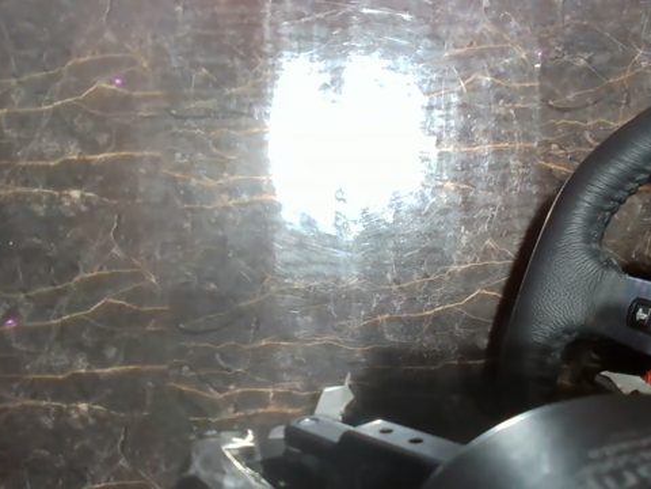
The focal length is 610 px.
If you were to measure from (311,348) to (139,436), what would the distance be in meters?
0.134

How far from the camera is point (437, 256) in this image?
0.420m

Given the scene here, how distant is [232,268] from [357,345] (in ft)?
0.333

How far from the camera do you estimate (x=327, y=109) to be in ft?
1.388

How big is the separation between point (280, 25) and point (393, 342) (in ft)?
0.758

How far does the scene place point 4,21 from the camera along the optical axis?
17.16 inches

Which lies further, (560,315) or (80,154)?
(80,154)

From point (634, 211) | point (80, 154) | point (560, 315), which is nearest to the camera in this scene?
point (560, 315)

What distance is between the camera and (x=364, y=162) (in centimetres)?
42.2

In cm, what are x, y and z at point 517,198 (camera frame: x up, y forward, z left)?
(3.1, 41.5, -13.2)

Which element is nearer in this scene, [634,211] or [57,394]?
[634,211]

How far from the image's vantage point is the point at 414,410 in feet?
1.381

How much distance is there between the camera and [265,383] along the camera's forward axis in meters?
0.428

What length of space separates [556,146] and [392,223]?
0.407 ft

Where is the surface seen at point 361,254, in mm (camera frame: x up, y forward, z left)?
(-7, 424, -25)

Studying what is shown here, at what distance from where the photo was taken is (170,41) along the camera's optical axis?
16.88 inches

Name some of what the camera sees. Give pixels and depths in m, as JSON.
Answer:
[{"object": "steering wheel", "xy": [575, 258], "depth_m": 0.321}]

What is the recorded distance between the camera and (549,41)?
41.1 centimetres
